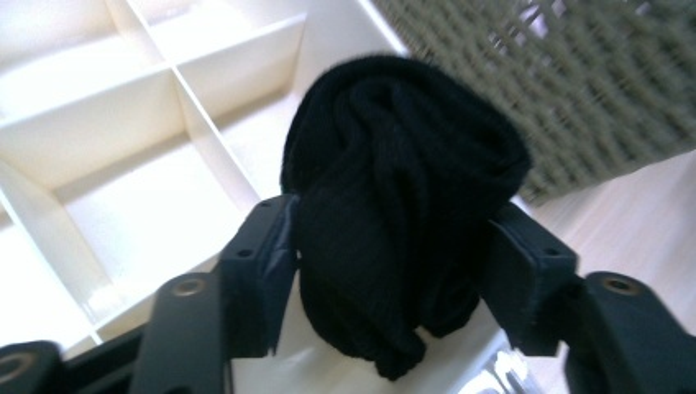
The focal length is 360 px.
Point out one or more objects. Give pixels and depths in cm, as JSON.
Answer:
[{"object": "rolled black sock", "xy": [402, 204], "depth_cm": 7.9}]

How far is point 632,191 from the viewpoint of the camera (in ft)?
0.826

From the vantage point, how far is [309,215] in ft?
0.277

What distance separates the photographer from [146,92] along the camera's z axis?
0.123 metres

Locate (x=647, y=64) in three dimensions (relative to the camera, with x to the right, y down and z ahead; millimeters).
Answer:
(116, -51, 137)

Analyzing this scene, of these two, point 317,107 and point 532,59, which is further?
point 532,59

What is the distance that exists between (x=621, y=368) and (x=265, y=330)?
5.8 centimetres

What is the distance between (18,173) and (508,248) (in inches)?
5.85

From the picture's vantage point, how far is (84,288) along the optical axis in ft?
0.352

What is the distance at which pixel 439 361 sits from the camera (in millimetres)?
86

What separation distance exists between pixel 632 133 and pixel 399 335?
145 millimetres

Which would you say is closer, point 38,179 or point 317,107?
point 317,107

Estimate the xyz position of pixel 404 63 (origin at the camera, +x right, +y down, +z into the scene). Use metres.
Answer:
(0.014, -0.034, 0.089)

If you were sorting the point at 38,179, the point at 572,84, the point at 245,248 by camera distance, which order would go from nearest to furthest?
1. the point at 245,248
2. the point at 38,179
3. the point at 572,84

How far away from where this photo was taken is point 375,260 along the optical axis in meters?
0.080

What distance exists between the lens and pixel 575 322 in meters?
0.065

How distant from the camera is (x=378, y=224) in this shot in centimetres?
8.1

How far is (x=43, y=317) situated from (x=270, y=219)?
0.108 m
